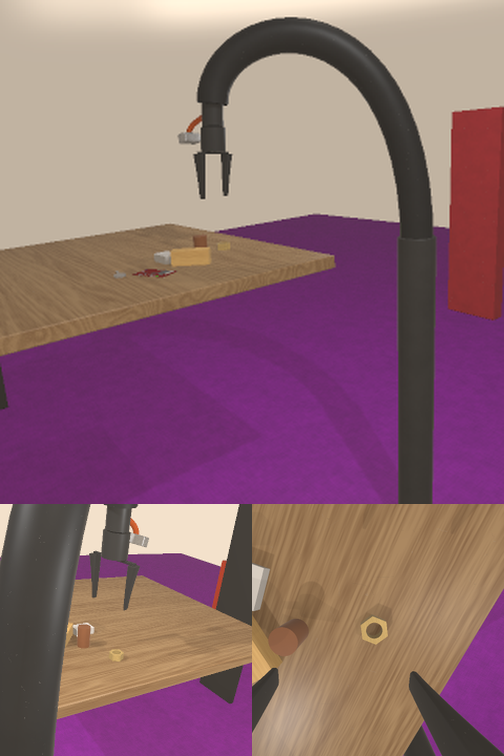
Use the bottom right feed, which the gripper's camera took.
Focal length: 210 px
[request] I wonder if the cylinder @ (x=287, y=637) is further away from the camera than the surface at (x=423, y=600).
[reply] No.
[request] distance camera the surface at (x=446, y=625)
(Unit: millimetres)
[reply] About 292 mm.
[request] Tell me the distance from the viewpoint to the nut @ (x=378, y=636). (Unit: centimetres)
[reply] About 27.5 cm.
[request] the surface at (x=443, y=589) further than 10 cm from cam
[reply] Yes.
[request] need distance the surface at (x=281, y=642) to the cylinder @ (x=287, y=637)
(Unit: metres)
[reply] About 0.010 m.
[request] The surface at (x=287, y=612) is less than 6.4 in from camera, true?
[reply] No.
